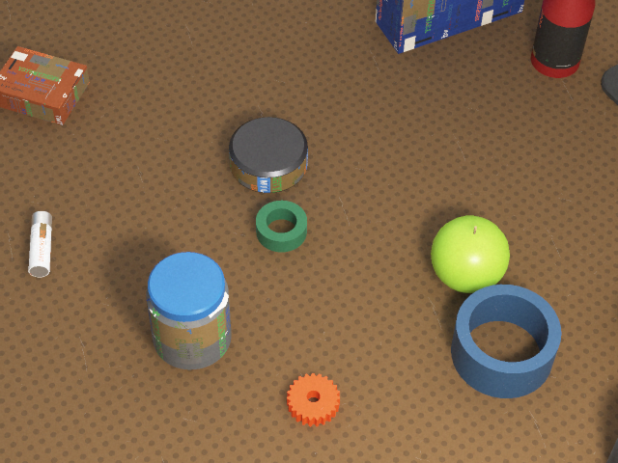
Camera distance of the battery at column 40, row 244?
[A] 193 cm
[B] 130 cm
B
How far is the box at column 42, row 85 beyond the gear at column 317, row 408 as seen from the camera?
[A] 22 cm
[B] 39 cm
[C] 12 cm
A
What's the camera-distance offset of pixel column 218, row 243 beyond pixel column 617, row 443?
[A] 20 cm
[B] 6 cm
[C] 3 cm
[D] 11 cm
A
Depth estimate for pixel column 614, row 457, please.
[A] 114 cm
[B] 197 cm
A
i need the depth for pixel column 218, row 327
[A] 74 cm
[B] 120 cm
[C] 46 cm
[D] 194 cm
B
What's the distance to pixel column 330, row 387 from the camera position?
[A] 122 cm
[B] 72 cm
A
